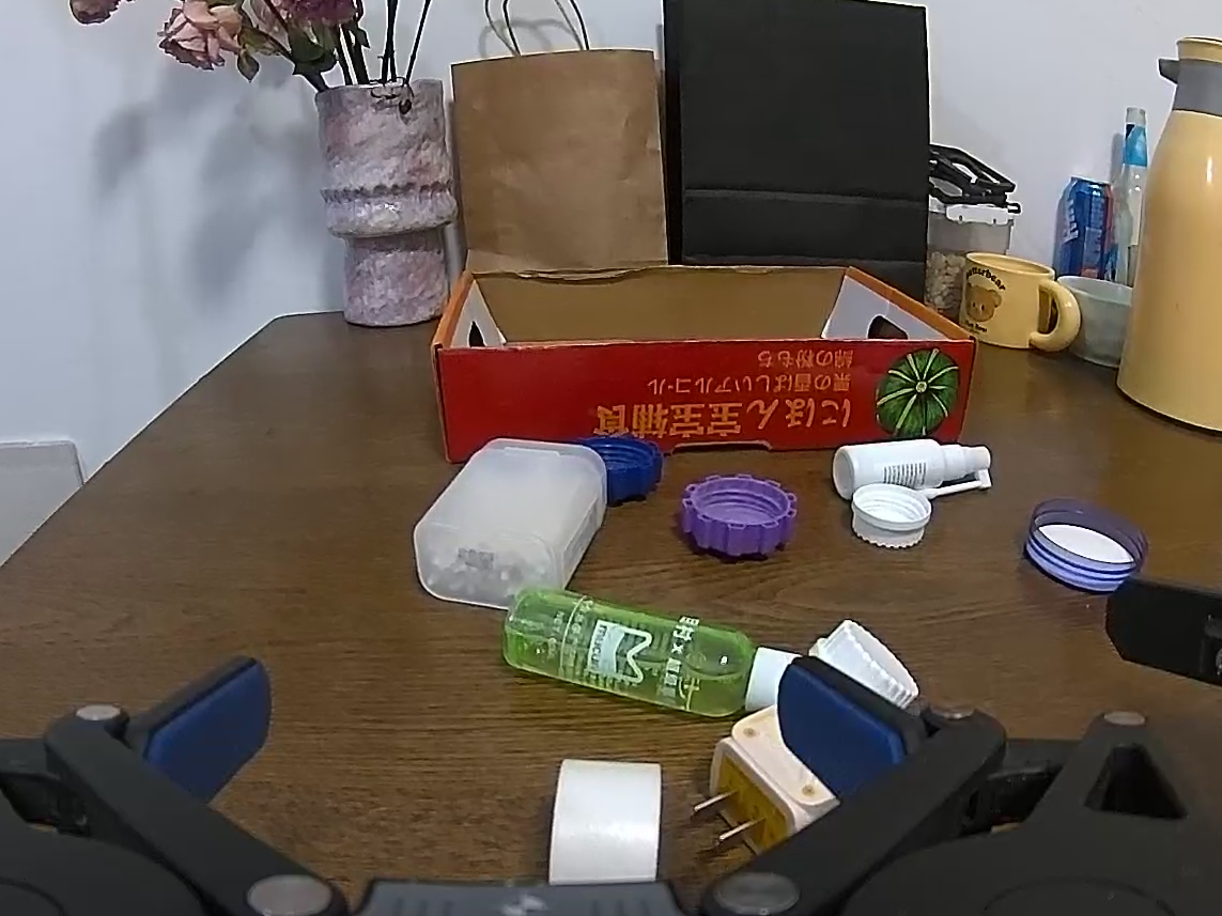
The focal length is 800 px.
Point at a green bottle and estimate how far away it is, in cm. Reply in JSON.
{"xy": [677, 663], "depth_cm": 25.8}
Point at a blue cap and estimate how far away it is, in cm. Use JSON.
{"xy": [635, 461], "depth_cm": 43.0}
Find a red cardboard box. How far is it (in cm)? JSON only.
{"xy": [670, 354], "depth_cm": 43.8}
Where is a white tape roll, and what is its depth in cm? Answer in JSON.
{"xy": [605, 832], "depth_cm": 17.7}
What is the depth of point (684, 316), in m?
0.662
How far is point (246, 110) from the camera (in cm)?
79.8
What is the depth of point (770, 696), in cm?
25.0
